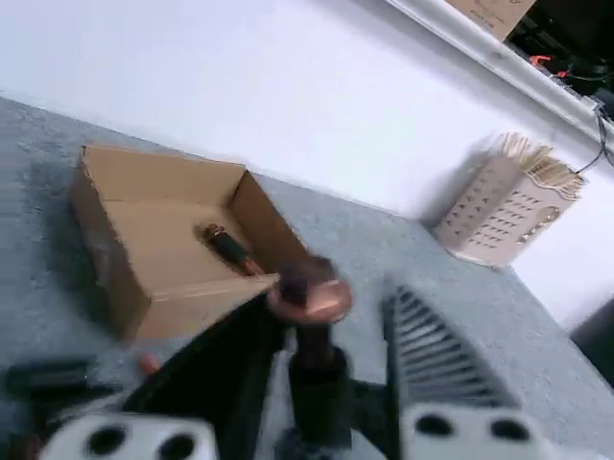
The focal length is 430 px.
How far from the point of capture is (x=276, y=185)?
0.565 metres

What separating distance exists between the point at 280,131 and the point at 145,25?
0.183m

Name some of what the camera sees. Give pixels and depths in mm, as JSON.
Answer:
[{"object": "pale perforated holder", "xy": [505, 206], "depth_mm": 641}]

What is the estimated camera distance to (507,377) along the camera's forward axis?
1.636 feet

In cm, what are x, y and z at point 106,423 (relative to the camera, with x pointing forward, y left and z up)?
(7.8, 3.6, -3.5)

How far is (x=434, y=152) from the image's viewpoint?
626 millimetres

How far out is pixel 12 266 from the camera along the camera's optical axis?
0.273m

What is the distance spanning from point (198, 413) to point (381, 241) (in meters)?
0.535

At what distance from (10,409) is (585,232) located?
3.009 ft

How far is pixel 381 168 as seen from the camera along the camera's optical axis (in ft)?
2.007

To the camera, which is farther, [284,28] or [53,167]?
[284,28]

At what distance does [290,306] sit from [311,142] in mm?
459

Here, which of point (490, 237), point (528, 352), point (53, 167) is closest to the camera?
point (53, 167)

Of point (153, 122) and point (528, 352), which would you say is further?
point (528, 352)

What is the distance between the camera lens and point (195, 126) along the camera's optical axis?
1.586ft

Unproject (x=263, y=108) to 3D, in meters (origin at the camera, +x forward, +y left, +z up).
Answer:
(0.497, 0.050, 0.140)

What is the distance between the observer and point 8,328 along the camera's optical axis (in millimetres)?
243

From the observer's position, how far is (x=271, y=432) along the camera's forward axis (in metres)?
0.282
